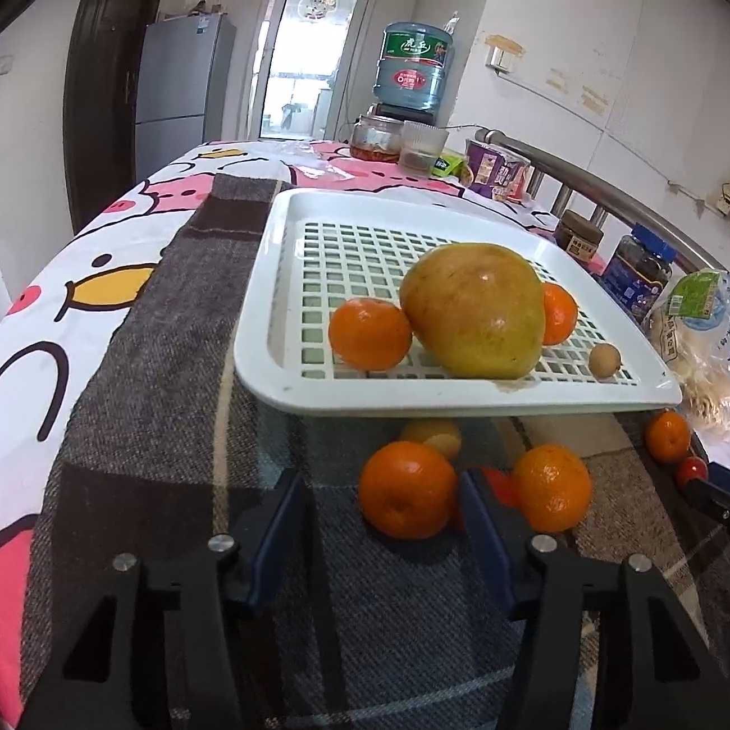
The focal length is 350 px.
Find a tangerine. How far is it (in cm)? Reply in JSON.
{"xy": [409, 485], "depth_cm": 11.2}
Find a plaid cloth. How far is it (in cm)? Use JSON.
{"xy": [378, 632], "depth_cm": 10.0}
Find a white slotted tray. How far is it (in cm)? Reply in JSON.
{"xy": [328, 249], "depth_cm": 25.0}
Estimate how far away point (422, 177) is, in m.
0.567
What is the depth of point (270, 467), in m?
0.136
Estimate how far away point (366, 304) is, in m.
0.154
